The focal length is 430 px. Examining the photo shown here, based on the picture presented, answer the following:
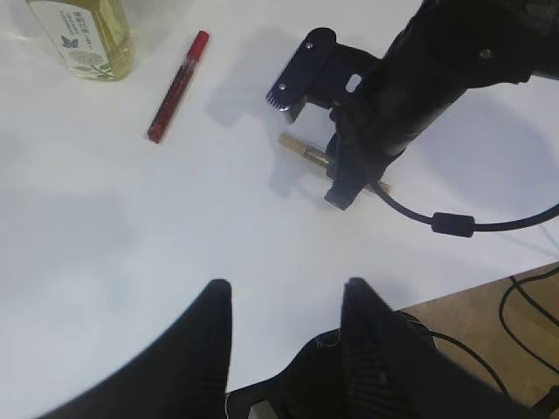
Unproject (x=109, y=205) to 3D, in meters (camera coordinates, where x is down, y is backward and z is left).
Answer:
(0.010, -0.414, 0.163)

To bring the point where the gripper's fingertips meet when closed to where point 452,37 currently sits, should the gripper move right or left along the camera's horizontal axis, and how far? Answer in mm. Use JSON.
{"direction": "right", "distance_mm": 85}

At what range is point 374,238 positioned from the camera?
450mm

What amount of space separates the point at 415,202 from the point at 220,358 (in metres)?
0.40

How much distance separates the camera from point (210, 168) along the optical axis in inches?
17.17

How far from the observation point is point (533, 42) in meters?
0.20

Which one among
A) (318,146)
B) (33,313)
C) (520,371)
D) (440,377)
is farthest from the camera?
(520,371)

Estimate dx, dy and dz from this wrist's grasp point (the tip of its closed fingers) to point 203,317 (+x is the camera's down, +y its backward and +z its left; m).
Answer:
(-0.005, 0.026, 0.019)

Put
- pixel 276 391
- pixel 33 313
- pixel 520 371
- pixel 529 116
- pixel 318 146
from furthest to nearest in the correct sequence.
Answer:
pixel 520 371 → pixel 529 116 → pixel 318 146 → pixel 276 391 → pixel 33 313

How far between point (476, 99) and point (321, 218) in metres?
0.23

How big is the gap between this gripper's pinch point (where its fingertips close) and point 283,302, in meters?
0.31

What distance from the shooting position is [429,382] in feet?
0.23

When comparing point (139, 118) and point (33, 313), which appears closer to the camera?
point (33, 313)

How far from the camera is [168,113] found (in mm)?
432

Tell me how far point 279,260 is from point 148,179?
15.3 centimetres

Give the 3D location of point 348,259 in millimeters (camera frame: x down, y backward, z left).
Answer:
(66, -441, -70)

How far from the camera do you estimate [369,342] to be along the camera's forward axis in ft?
0.29

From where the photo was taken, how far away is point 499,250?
46.9 centimetres

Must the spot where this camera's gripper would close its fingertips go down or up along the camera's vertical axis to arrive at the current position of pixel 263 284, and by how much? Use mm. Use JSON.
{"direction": "down", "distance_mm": 56}

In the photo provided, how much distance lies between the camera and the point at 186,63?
44.6cm

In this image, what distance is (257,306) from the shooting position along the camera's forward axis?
1.371ft

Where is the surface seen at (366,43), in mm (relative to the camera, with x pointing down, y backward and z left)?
(-174, -494, -99)

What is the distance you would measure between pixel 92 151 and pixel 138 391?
39.5 centimetres

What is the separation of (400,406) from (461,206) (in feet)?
1.45

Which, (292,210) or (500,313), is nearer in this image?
(292,210)

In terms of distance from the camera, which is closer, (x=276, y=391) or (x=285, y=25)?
(x=276, y=391)

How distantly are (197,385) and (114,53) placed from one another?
38.0 centimetres
